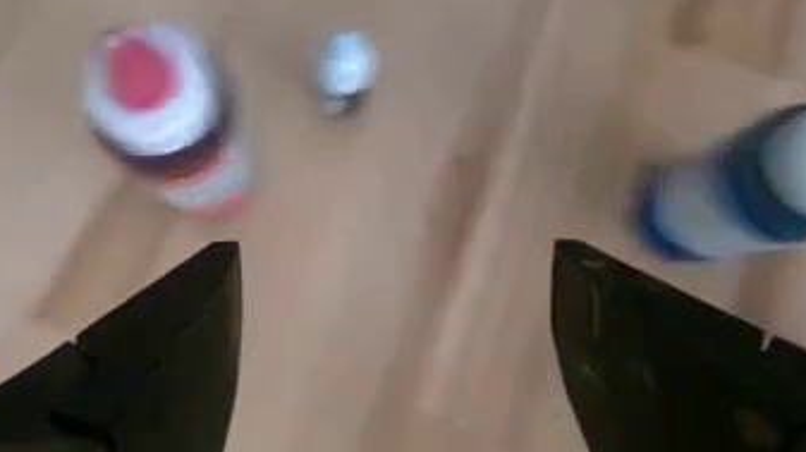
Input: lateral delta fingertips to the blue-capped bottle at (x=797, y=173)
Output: 9.7cm to the right.
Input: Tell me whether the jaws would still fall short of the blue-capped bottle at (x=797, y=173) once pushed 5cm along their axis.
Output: Yep.
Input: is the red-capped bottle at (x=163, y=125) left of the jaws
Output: Yep.
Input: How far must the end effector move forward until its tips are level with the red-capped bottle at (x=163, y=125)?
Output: 6.4cm.
